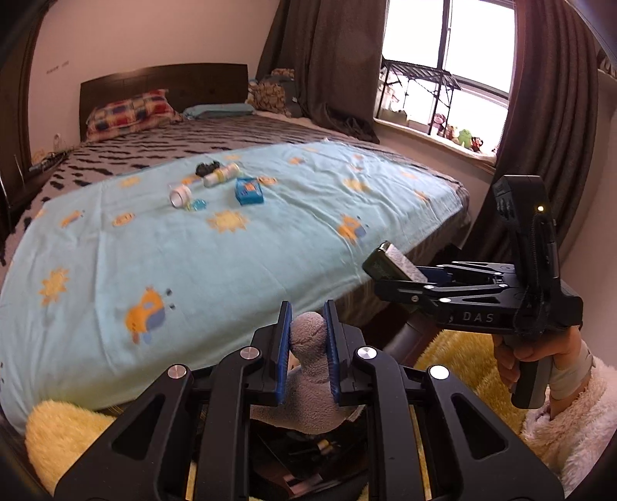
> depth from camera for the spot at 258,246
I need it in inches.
11.4
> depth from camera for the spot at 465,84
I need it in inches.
47.8
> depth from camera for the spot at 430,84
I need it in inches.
53.0
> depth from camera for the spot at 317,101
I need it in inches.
55.1
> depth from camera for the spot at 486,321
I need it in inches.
4.2
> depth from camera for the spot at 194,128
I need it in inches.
40.7
